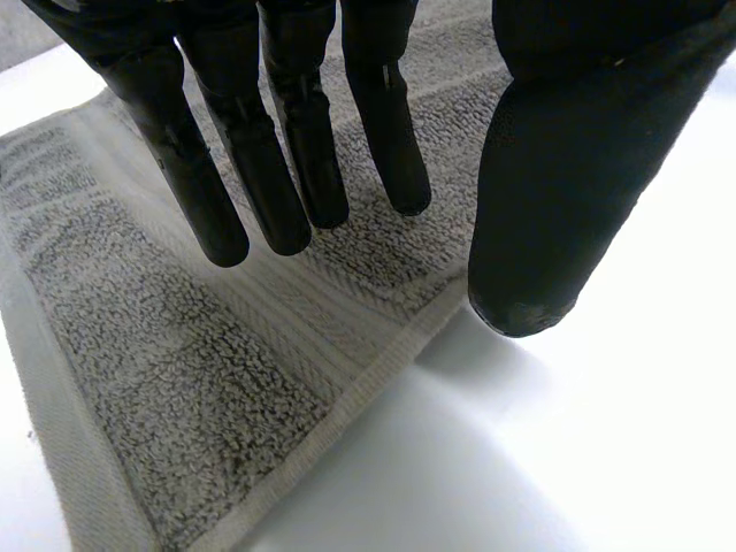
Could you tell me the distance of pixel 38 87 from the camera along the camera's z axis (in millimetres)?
541

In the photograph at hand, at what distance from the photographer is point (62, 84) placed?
534mm

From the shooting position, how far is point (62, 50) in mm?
612
